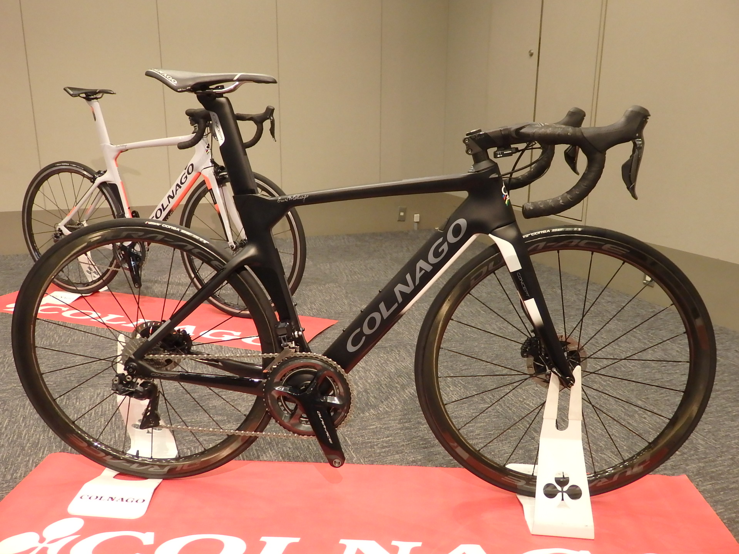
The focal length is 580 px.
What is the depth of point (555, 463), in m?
1.298
